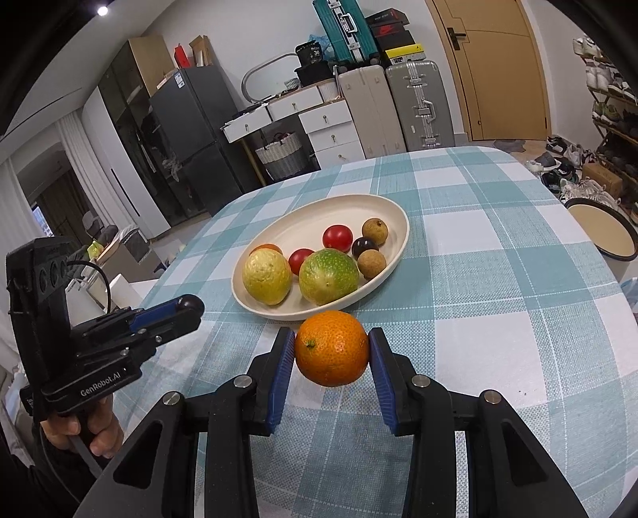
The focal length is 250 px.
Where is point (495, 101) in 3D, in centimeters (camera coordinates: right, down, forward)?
(194.4, -205.4, 183.5)

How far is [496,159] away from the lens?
0.35m

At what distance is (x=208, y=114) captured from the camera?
1700 mm

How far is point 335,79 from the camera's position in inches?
65.32

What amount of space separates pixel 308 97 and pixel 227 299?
82.82 inches

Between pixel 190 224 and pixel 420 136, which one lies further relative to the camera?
pixel 190 224

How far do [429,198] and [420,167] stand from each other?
0.423 ft

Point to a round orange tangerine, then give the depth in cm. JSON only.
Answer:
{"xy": [331, 348], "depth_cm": 11.4}

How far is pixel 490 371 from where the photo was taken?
5.14 inches

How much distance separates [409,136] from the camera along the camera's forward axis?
1.81 metres

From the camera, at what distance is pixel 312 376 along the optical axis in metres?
0.12

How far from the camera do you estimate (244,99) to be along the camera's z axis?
203.7cm

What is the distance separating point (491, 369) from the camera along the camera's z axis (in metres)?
0.13

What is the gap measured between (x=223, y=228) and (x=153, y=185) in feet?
9.38

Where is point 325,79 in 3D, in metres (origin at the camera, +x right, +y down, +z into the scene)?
(-0.041, -1.721, 1.646)

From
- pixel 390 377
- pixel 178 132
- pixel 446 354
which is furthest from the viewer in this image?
pixel 178 132

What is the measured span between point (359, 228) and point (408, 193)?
0.11 m

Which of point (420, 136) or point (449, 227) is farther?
point (420, 136)
